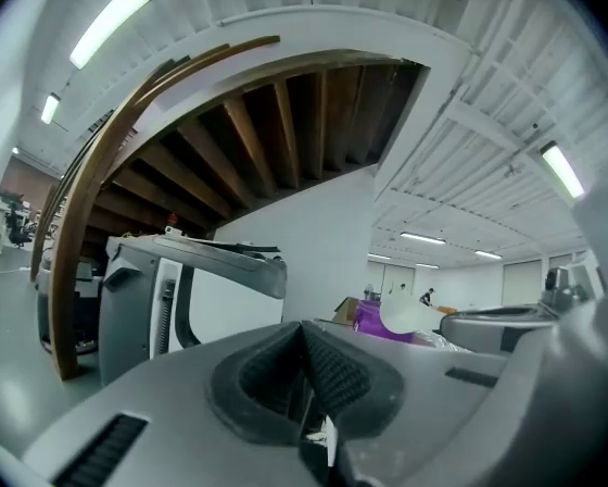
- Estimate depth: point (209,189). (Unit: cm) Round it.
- 127 centimeters
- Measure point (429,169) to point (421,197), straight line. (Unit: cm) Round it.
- 77 centimeters
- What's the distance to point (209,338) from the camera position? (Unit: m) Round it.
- 0.37 meters
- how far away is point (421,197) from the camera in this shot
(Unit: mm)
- 2405 millimeters
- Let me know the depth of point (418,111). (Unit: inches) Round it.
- 36 inches
